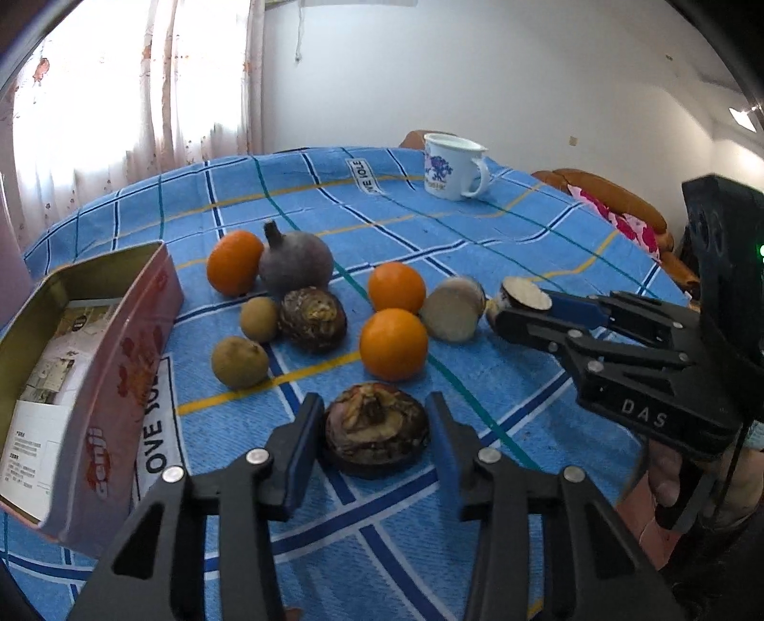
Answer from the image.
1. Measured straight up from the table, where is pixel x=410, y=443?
1.7cm
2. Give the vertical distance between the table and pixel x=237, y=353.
1.9cm
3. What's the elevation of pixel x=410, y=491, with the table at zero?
0.0cm
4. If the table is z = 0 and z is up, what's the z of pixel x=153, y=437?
0.0cm
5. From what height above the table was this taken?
11.3cm
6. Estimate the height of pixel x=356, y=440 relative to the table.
2.1cm
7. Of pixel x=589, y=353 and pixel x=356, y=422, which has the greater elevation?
Pixel x=589, y=353
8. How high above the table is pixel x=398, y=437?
2.1cm
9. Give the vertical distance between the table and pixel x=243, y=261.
2.7cm
